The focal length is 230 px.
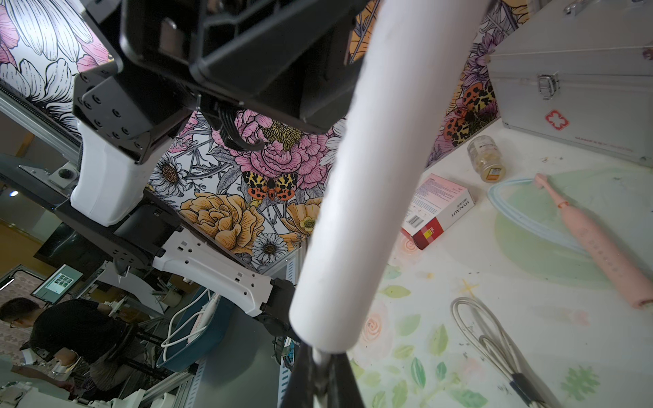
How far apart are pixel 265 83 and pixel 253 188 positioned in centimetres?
58.7

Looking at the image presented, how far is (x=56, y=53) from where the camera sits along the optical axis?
1.529ft

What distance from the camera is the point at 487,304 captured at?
331mm

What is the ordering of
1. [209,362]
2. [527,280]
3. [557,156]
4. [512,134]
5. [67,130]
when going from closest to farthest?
1. [527,280]
2. [557,156]
3. [512,134]
4. [67,130]
5. [209,362]

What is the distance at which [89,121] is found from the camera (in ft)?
0.608

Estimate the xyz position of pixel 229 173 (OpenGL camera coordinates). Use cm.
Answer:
(-24.8, 10.0, -62.0)

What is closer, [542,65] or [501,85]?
[542,65]

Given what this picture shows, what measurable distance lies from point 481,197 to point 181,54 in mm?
508

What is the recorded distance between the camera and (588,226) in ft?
0.968

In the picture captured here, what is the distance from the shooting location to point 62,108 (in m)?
0.510

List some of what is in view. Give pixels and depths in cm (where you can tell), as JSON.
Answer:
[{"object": "metal first-aid case", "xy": [572, 81], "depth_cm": 32.3}, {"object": "small jar", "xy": [485, 159], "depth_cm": 43.0}, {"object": "pink toothbrush", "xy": [597, 244]}]

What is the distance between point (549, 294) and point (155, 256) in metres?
0.550

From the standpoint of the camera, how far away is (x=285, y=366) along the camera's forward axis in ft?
1.588

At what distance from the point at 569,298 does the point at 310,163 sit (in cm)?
52.5

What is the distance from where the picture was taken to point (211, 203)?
2.171 feet

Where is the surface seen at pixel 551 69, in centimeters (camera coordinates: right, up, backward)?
(34.3, 19.9, -33.9)

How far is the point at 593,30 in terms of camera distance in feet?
0.983

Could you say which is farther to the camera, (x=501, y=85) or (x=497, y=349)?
(x=501, y=85)
